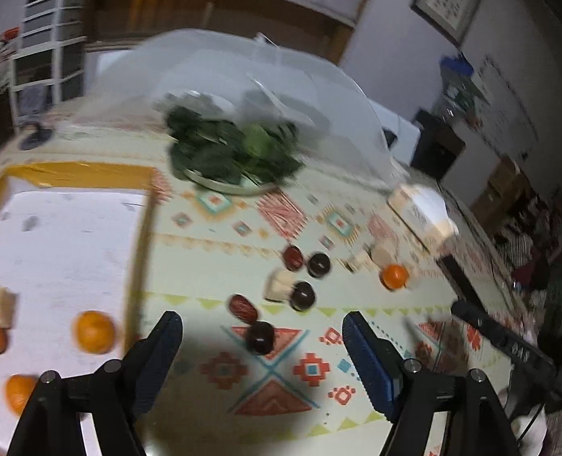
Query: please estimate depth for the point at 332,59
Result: Approximately 120.7 cm
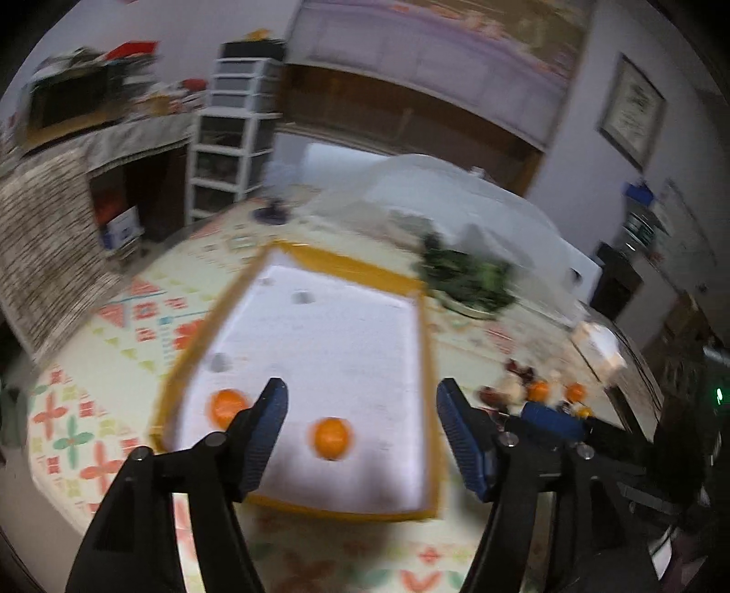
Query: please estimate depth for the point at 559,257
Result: Approximately 54.1 cm
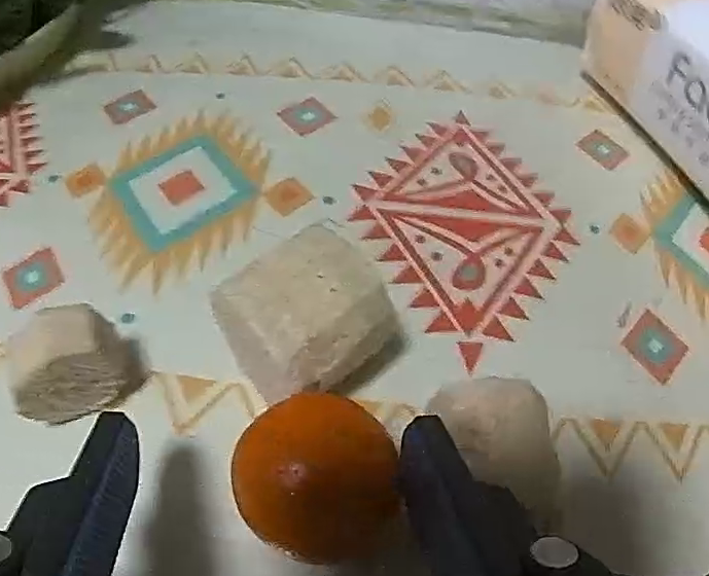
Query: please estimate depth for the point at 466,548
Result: Approximately 8.5 cm
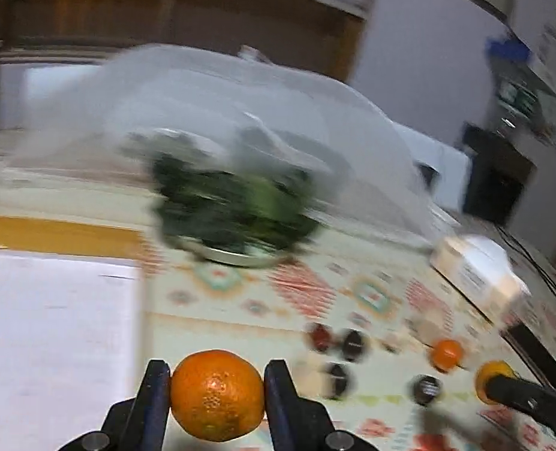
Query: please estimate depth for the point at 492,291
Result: Approximately 45.3 cm
